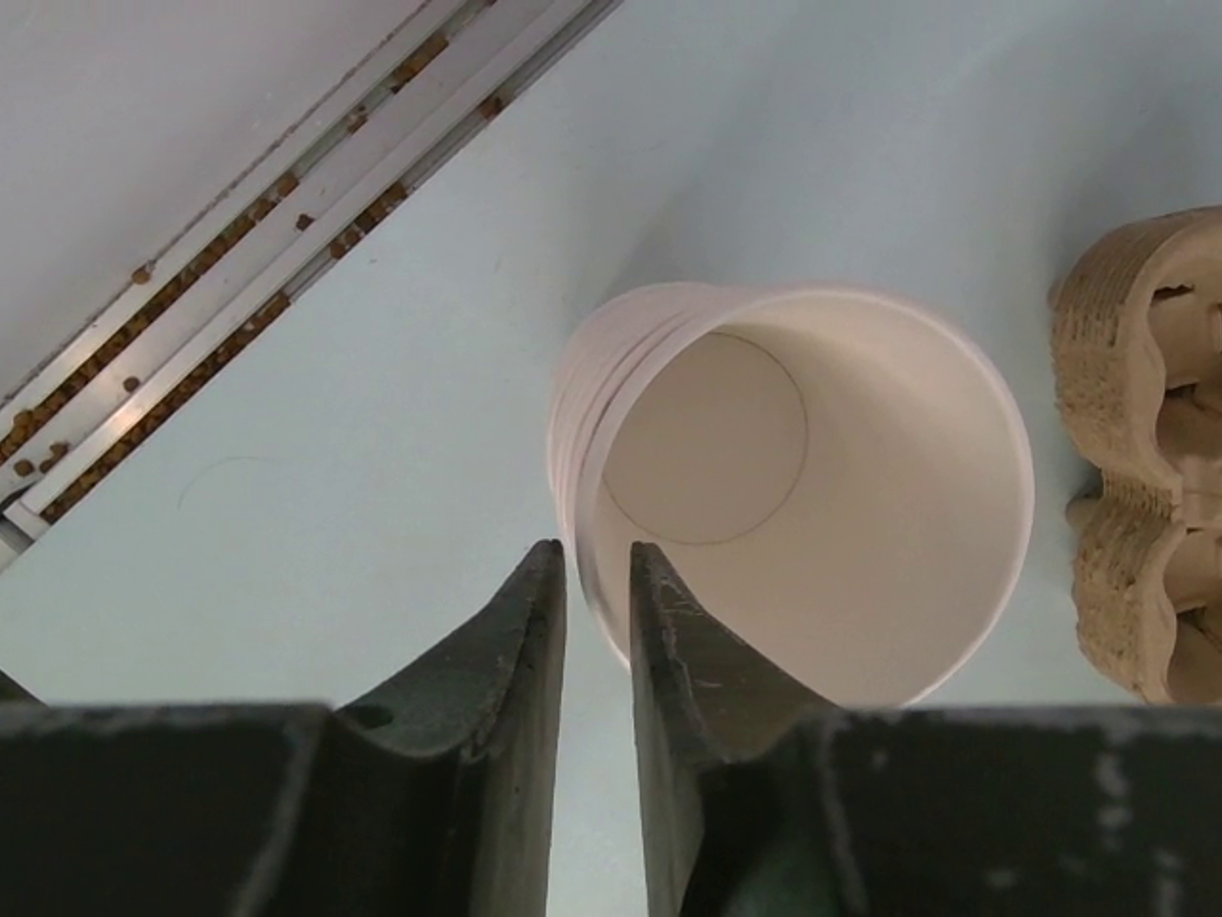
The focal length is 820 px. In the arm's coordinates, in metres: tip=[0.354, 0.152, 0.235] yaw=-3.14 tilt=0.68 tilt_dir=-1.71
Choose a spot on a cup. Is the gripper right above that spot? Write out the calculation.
Cup: at (787, 434)
Going straight down, the gripper lands at: (545, 397)
Error right in the picture ≈ 0.064 m
Error up in the picture ≈ 0.007 m (measured in the arm's xy plane; from this camera angle, the point appears below the landing spot)
Picture right, in the arm's axes = (cos(yaw), sin(yaw)) = (cos(-3.14), sin(-3.14)) = (-1.000, -0.002)
Picture up, in the arm's axes = (-sin(yaw), cos(yaw)) = (0.002, -1.000)
Move = error right * picture right + error up * picture up = 0.064 * (-1.000, -0.002) + 0.007 * (0.002, -1.000) = (-0.064, -0.007) m
New position = tip + move = (0.354, 0.152) + (-0.064, -0.007) = (0.290, 0.145) m
Distance to move = sqrt((-0.064)^2 + (-0.007)^2) = 0.064 m
Lined up (within 0.02 m)? 0.064 >= 0.02, so no
